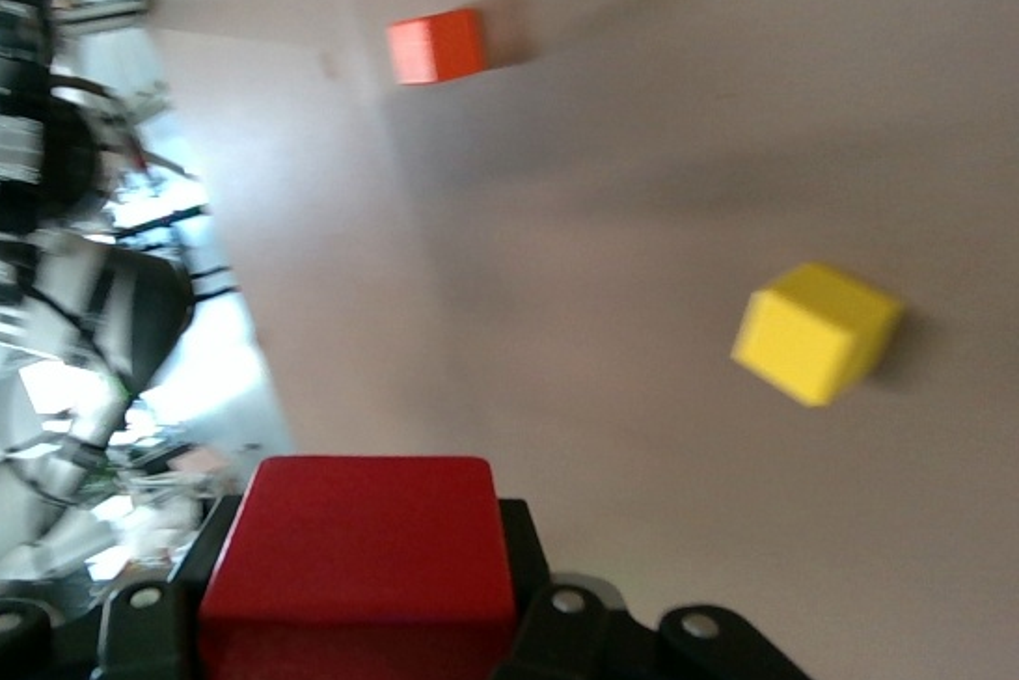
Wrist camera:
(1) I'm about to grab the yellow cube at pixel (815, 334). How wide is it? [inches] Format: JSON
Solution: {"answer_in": 3.1}
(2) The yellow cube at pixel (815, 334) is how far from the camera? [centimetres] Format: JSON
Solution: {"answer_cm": 35.0}
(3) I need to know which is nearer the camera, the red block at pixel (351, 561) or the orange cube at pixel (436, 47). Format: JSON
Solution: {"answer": "red block"}
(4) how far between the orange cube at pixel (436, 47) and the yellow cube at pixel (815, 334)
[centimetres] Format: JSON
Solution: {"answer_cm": 33.5}
